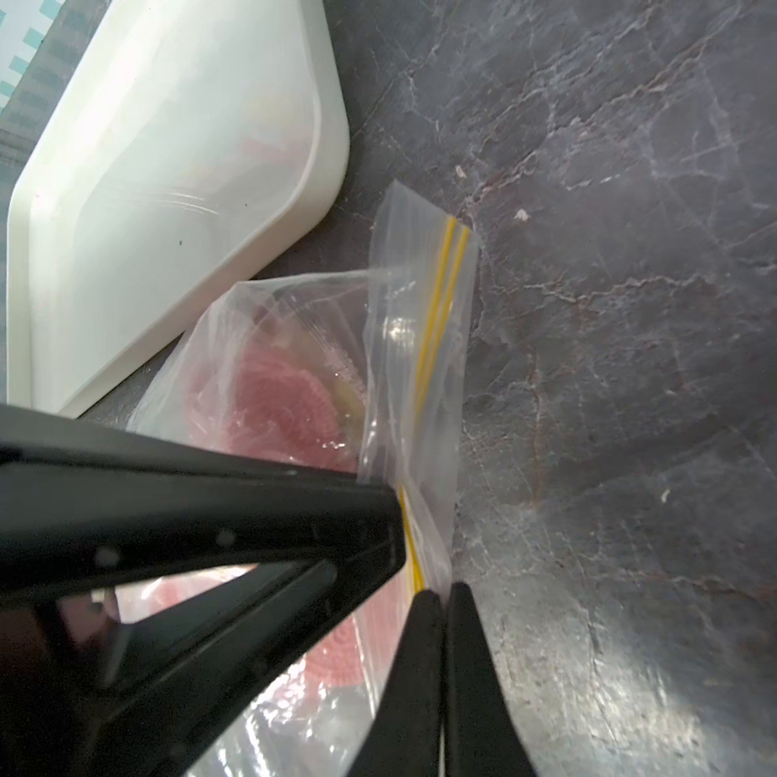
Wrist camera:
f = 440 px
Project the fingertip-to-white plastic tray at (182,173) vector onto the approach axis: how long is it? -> 225 millimeters
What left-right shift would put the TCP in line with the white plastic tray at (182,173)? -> left by 157 millimeters
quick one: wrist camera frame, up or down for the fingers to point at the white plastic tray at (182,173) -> up
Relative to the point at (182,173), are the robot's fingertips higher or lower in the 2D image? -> lower
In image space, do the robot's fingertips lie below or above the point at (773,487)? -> below
